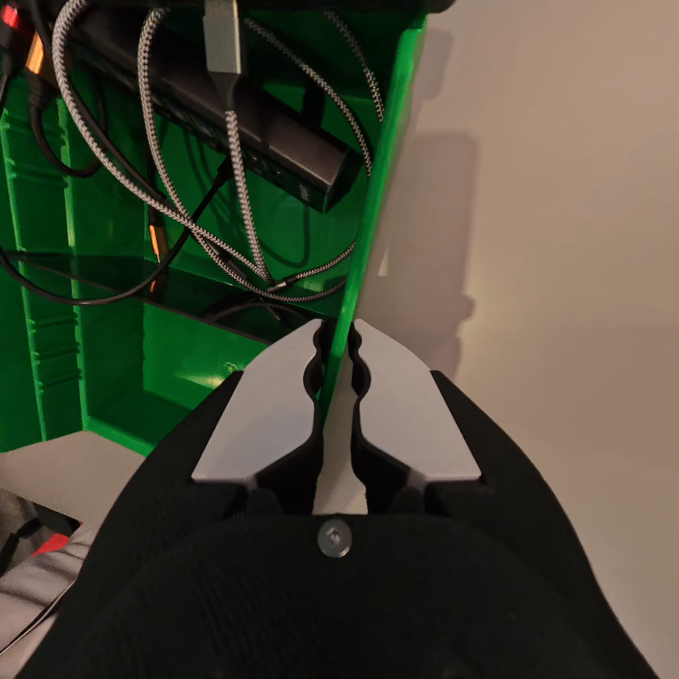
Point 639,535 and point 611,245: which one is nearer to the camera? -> point 611,245
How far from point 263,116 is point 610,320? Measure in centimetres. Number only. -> 21.3
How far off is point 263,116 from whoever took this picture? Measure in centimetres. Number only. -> 12.2
